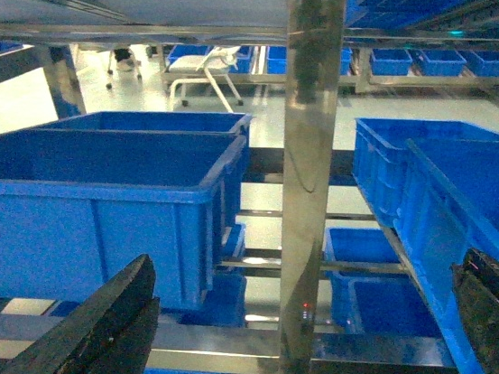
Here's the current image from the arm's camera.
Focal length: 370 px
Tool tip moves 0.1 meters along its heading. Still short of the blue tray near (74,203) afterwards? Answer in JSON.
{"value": true}

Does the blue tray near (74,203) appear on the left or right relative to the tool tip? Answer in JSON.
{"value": "left"}

